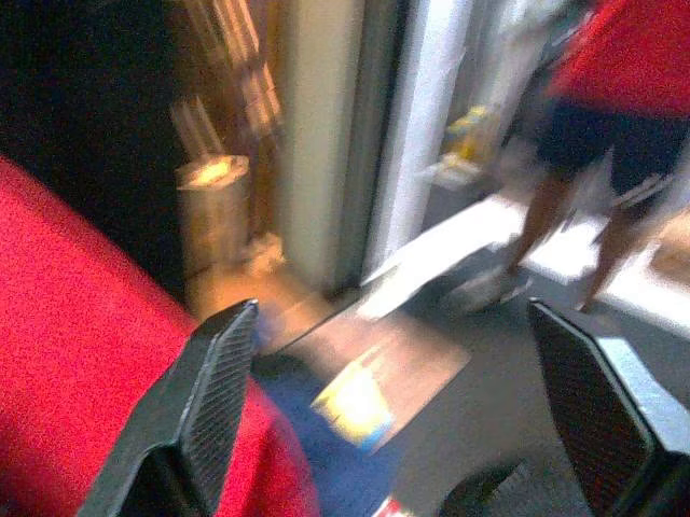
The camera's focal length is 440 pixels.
**Question:** What is the direct line distance between point x=433, y=439 and point x=653, y=204 (centimetres)?
**Answer:** 72.5

**Question:** Distance of point x=396, y=136 from the lens (centimetres)?
**Answer:** 100.7

**Question:** the depth at point x=433, y=439 (centimetres)?
**Answer:** 89.1

